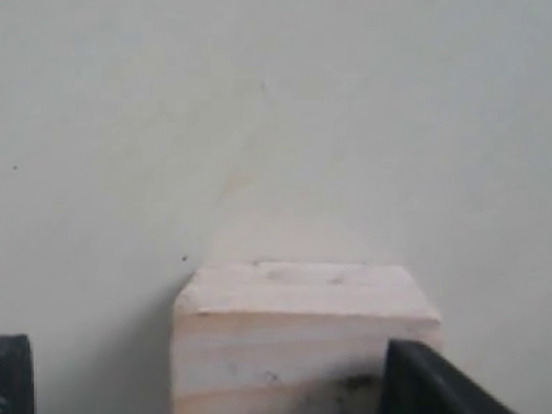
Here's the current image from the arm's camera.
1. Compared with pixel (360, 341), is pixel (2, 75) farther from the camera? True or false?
True.
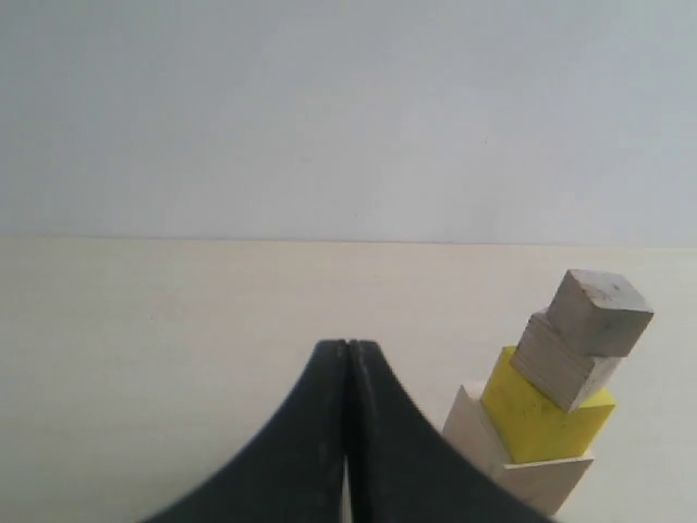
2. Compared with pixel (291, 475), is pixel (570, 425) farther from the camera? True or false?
True.
